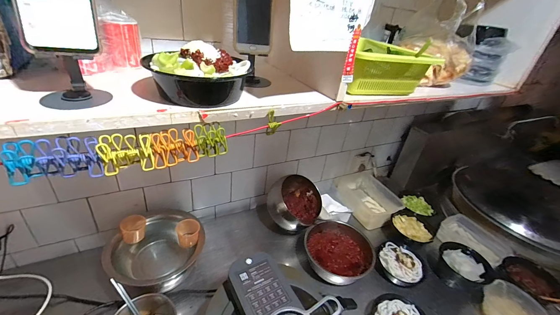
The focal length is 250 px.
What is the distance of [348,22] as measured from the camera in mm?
406

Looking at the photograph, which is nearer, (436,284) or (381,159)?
(436,284)

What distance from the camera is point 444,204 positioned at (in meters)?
1.48

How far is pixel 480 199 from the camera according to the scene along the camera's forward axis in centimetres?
125.1

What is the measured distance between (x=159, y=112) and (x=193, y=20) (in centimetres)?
44.0

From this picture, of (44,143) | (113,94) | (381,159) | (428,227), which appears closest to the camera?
(44,143)

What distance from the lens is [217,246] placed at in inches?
38.39

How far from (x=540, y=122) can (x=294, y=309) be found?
2.25 meters

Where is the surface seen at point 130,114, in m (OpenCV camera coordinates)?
(-0.199, -0.057, 0.338)

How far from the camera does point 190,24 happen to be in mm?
674

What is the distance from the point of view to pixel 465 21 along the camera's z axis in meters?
0.71

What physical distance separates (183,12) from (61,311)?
870 millimetres

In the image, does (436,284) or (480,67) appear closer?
(480,67)

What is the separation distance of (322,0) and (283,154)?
76.3 centimetres

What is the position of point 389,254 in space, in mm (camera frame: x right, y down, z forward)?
(421, 374, 970)

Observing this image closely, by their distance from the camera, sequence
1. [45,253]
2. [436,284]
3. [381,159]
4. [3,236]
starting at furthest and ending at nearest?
[381,159]
[436,284]
[45,253]
[3,236]

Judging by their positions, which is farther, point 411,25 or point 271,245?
point 271,245

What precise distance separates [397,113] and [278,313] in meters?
1.16

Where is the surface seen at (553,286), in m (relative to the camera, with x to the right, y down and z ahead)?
(0.932, 0.440, 0.863)

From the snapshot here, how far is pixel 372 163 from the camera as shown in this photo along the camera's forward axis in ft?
4.77

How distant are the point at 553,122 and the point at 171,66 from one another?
8.253 ft

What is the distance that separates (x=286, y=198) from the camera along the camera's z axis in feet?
3.62

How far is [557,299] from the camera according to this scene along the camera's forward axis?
0.81 meters
